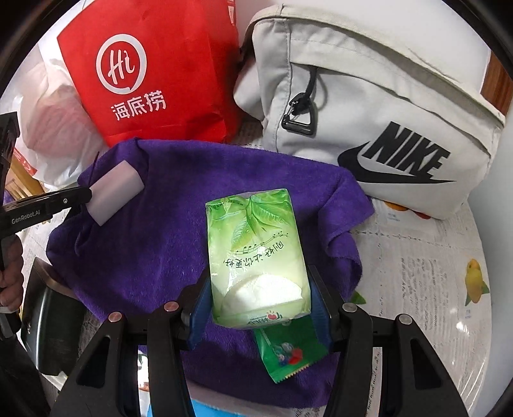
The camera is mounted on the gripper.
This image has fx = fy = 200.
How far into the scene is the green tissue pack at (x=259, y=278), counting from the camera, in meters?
0.095

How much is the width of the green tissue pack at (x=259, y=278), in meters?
0.049

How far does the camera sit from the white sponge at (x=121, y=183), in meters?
0.188

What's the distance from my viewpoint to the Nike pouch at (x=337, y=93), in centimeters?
13.1

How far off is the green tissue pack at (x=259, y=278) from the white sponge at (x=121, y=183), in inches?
7.9

